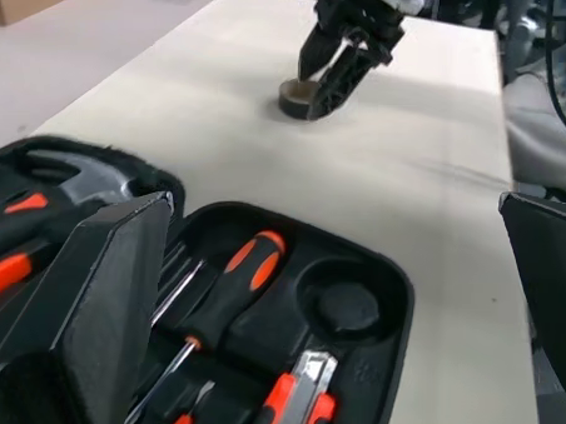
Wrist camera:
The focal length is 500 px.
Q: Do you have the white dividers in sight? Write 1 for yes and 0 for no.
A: 0
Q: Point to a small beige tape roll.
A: (302, 99)
